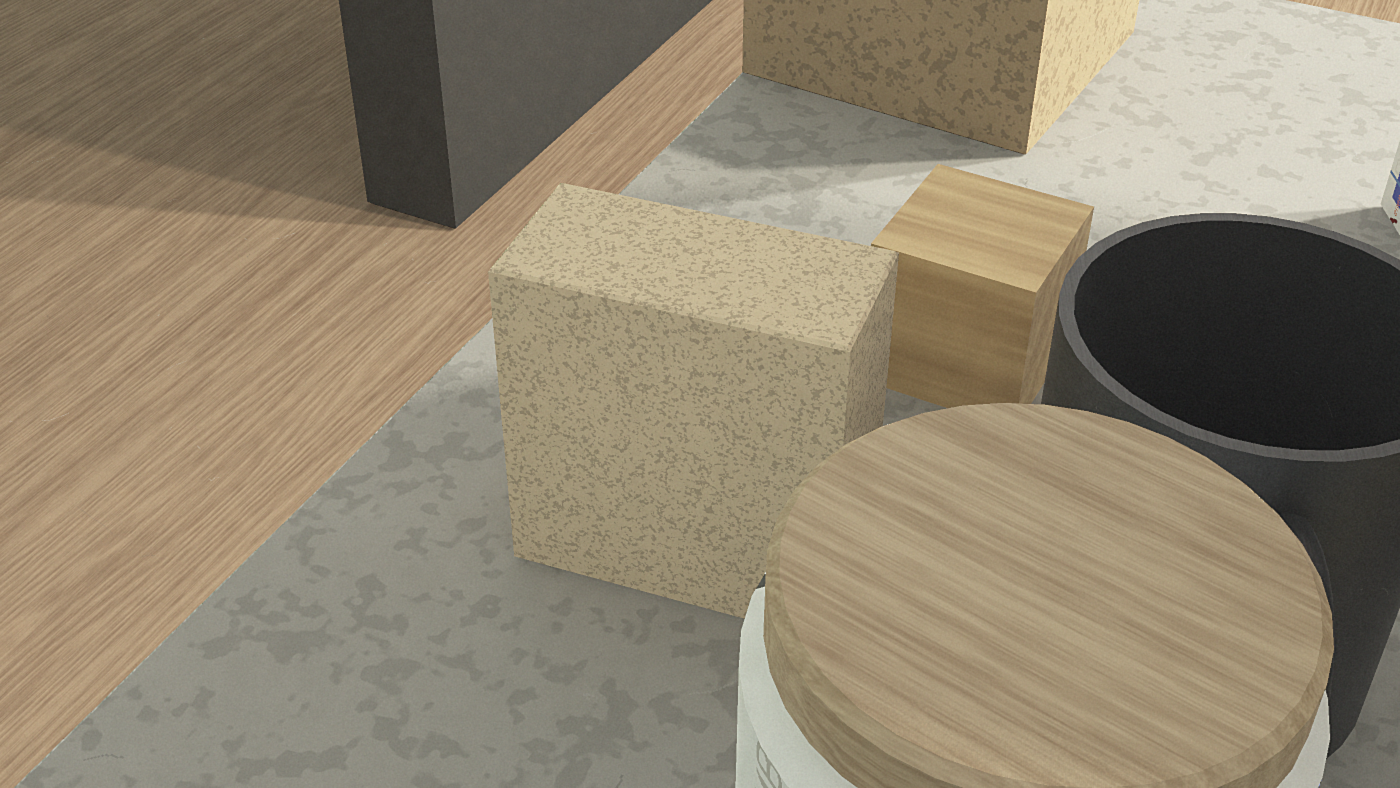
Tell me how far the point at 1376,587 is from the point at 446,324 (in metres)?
1.26

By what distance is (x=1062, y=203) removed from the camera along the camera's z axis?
0.46 metres

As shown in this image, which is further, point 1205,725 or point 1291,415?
point 1291,415

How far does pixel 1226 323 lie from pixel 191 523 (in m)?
1.09

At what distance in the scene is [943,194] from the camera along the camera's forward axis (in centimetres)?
45.9

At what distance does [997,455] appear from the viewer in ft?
0.88

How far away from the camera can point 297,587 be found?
40.6 centimetres

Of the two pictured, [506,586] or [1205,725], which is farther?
[506,586]

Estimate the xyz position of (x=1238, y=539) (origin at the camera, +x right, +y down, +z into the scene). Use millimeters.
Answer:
(81, 22, 254)

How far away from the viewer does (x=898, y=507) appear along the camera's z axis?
0.26 meters

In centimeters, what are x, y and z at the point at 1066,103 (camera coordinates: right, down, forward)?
(12.6, -10.0, 58.2)

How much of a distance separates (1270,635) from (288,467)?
1220mm

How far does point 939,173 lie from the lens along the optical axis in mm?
467

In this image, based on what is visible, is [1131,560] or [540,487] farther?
[540,487]

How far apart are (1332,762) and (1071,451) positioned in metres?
0.14

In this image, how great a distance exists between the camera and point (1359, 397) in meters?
0.37

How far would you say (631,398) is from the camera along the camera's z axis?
0.37 m
